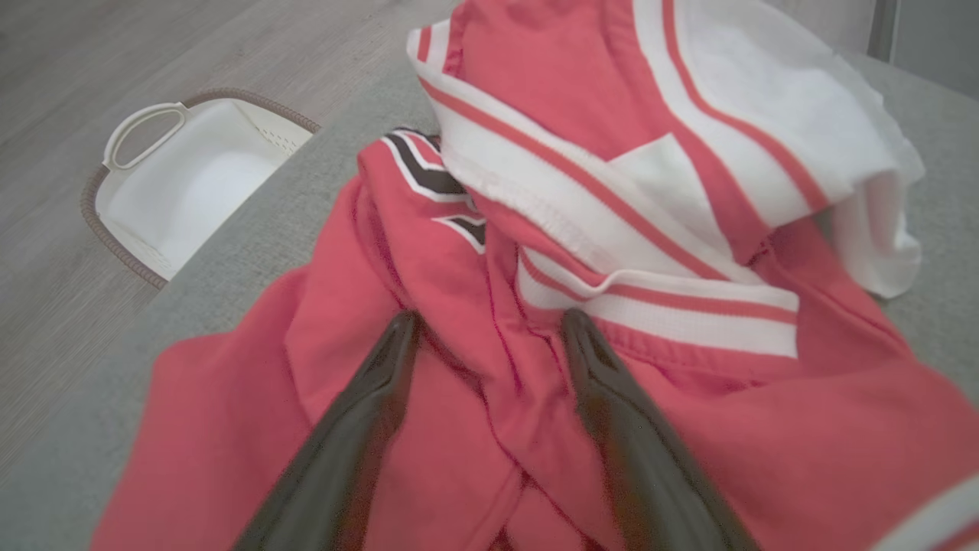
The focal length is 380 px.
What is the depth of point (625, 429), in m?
0.071
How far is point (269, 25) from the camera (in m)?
0.780
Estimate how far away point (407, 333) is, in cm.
9.2
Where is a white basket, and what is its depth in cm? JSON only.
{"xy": [184, 184], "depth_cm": 46.7}
